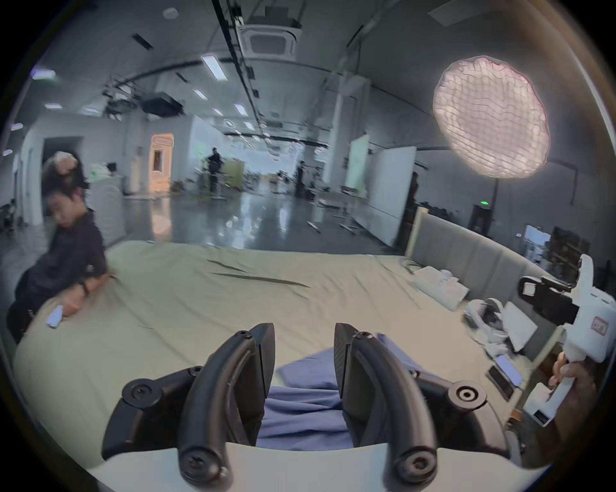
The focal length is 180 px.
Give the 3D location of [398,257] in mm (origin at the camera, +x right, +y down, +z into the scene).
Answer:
(651, 78, 1203)

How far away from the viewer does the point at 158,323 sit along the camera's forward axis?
1.234 feet

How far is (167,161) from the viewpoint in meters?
4.964

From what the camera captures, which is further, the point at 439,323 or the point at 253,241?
the point at 253,241

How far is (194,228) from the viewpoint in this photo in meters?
2.546

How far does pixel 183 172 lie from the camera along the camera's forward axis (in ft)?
17.113

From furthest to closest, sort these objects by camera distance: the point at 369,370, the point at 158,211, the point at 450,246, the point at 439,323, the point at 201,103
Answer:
the point at 201,103 > the point at 158,211 > the point at 450,246 > the point at 439,323 > the point at 369,370

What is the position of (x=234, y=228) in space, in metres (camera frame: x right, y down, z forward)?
(-1.193, -0.293, 2.801)

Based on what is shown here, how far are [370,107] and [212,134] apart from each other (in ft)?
19.373

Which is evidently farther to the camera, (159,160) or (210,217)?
(159,160)

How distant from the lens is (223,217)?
130.39 inches

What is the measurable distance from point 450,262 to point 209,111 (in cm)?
832.7

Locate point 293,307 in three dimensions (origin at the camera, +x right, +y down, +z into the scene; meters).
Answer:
(-0.050, 0.203, 0.587)

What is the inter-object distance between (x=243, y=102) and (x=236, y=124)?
0.934 m

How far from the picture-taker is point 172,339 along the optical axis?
0.350 m

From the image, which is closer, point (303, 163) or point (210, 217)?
point (210, 217)

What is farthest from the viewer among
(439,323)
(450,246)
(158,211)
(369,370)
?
(158,211)

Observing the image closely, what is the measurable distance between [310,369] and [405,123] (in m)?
8.106

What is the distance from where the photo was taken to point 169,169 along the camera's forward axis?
5088 mm

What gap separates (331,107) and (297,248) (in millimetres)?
6226

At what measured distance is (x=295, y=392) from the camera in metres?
0.302

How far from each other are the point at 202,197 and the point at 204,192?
0.410m

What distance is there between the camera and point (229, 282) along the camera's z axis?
25.59 inches
